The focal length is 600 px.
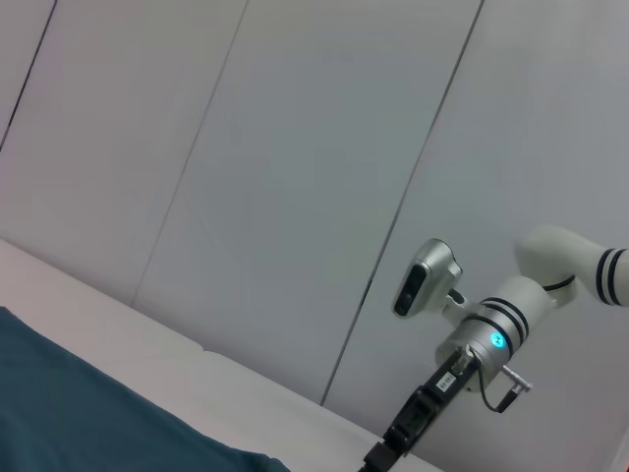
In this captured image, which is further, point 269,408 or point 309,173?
point 309,173

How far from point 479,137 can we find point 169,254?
551mm

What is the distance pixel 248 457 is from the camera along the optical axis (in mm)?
600

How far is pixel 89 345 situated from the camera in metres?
0.778

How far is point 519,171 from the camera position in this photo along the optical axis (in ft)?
2.848

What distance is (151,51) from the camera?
1091mm

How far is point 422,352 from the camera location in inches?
35.33

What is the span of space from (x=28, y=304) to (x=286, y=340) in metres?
0.384

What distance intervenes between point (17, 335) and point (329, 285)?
1.475 ft

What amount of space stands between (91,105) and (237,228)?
38.2cm

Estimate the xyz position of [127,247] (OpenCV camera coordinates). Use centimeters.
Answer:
(-32.6, 1.3, 108.2)

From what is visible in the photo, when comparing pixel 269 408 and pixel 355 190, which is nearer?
pixel 269 408

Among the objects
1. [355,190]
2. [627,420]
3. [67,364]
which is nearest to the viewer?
[67,364]

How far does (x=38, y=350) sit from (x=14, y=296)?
0.204 metres

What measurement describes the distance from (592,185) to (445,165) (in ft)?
0.659

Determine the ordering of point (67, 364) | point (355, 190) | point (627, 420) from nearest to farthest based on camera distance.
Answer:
point (67, 364)
point (627, 420)
point (355, 190)

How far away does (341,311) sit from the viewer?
3.094 feet

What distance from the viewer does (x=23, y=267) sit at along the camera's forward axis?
40.38 inches

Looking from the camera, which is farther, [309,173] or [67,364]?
[309,173]

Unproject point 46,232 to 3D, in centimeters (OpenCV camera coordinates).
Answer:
(-49.4, -1.5, 114.1)

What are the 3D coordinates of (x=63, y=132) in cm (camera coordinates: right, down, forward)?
(-46.3, -20.4, 114.2)

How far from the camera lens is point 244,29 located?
40.69 inches

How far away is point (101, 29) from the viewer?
112.9cm
